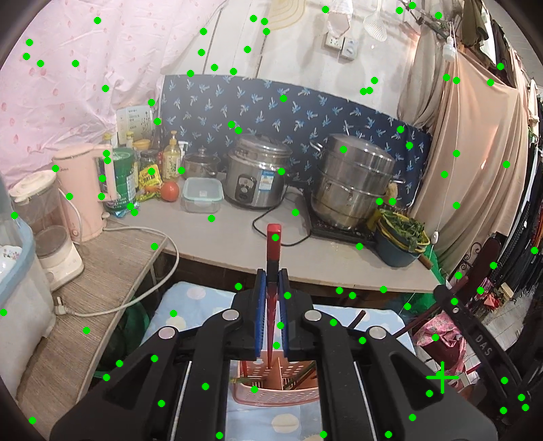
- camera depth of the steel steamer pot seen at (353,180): 25.8in.
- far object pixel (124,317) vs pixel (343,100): Pixel (343,100).
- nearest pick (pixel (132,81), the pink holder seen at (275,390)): The pink holder seen at (275,390).
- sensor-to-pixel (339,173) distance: 26.5in.
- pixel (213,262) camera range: 21.3in.
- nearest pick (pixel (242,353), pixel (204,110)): Pixel (242,353).
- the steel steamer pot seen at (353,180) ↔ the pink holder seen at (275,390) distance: 25.0in.
